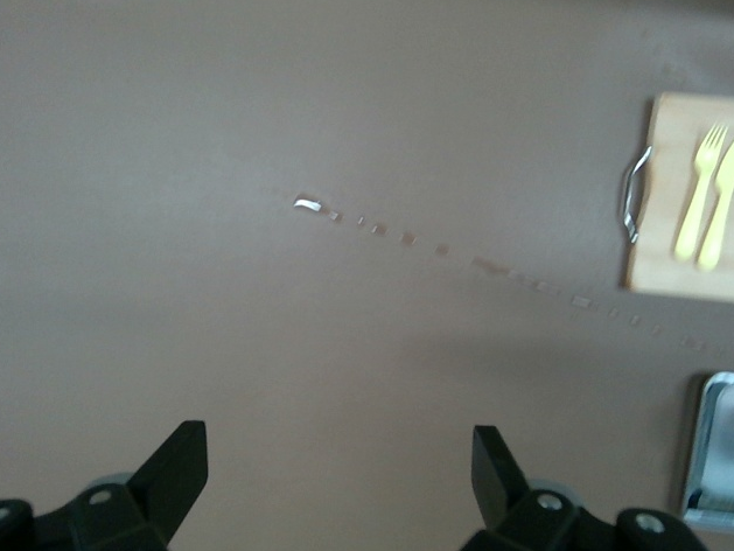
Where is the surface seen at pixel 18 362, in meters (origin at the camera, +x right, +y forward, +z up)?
(-0.472, 0.607, -0.118)

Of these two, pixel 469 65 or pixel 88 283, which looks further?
pixel 88 283

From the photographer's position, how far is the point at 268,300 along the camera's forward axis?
1.942ft

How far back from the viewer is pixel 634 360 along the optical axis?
58.6 centimetres

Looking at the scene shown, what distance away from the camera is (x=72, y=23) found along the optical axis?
0.566 meters

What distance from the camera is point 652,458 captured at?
59.6 centimetres

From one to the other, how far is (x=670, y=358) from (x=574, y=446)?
0.169 metres

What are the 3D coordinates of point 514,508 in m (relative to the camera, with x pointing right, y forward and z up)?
(0.035, 0.105, -0.055)

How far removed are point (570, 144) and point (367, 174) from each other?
0.257 meters

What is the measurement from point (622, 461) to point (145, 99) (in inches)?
30.84

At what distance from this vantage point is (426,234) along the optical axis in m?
0.579

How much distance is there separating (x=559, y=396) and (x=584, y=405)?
0.035 metres

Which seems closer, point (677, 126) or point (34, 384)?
point (677, 126)

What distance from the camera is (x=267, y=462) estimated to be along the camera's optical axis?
2.005 ft

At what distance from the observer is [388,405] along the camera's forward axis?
0.600 meters

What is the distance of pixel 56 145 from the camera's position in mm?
580

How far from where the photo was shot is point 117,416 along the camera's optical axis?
0.611m

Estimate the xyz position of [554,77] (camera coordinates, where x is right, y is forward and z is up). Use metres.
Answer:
(0.233, 0.557, 0.245)

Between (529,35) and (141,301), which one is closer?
(529,35)

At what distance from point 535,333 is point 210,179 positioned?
46.4cm

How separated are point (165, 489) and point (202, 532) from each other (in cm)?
61.2
